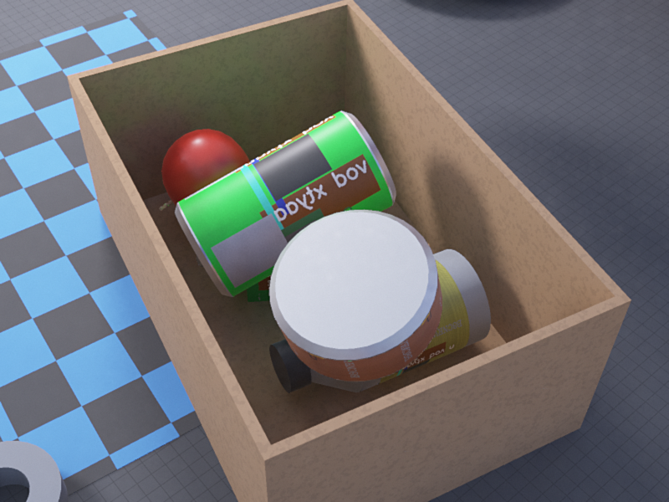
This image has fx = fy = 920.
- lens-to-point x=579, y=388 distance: 507 millimeters
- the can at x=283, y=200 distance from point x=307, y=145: 37 millimeters
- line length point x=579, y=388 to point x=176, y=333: 224 millimeters
